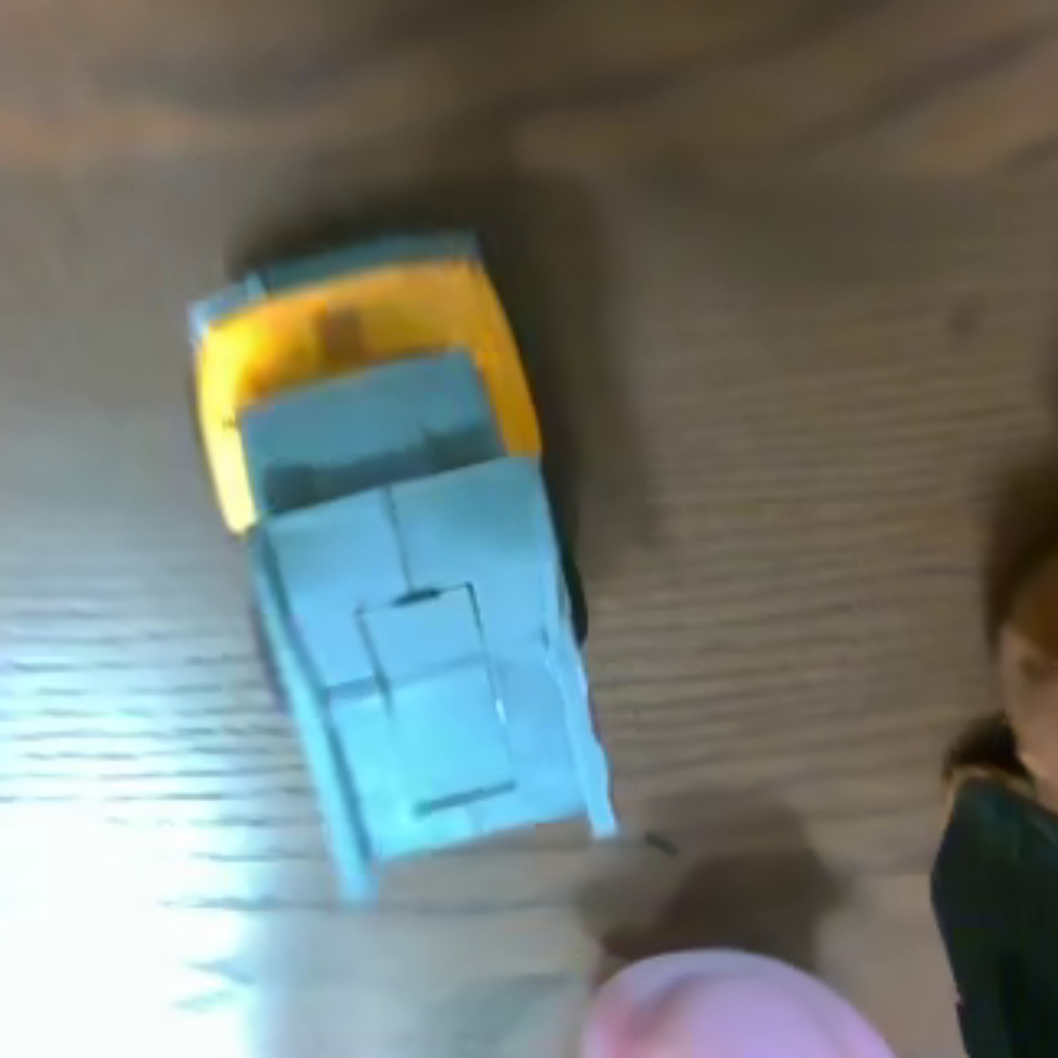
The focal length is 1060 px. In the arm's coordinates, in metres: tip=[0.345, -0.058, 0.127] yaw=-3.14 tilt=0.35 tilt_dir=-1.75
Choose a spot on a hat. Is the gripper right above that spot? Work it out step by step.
Hat: at (726, 1010)
Spot straight below the gripper: (393, 663)
Offset right in the picture ≈ 0.077 m
Offset up in the picture ≈ -0.096 m
Picture right, in the arm's axes = (cos(yaw), sin(yaw)) = (cos(-3.14), sin(-3.14)) = (-1.000, -0.002)
Picture up, in the arm's axes = (-sin(yaw), cos(yaw)) = (0.002, -1.000)
Move = offset right · picture right + offset up · picture up = 0.077 · (-1.000, -0.002) + (-0.096) · (0.002, -1.000) = (-0.077, 0.096) m
Goal = tip + move = (0.345, -0.058) + (-0.077, 0.096) = (0.268, 0.038) m
Length of the move = √((-0.077)² + 0.096²) = 0.123 m
Lined up (within 0.02 m)? 0.123 ≥ 0.02, so no
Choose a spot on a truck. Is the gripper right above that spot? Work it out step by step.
Truck: at (393, 553)
Spot straight below the gripper: (393, 663)
Offset right in the picture ≈ 0.000 m
Offset up in the picture ≈ 0.018 m
Picture right, in the arm's axes = (cos(yaw), sin(yaw)) = (cos(-3.14), sin(-3.14)) = (-1.000, -0.002)
Picture up, in the arm's axes = (-sin(yaw), cos(yaw)) = (0.002, -1.000)
Move = offset right · picture right + offset up · picture up = 0.000 · (-1.000, -0.002) + 0.018 · (0.002, -1.000) = (0.000, -0.018) m
Goal = tip + move = (0.345, -0.058) + (0.000, -0.018) = (0.345, -0.076) m
Length of the move = √(0.000² + (-0.018)²) = 0.018 m
Lined up (within 0.02 m)? 0.018 < 0.02, so yes
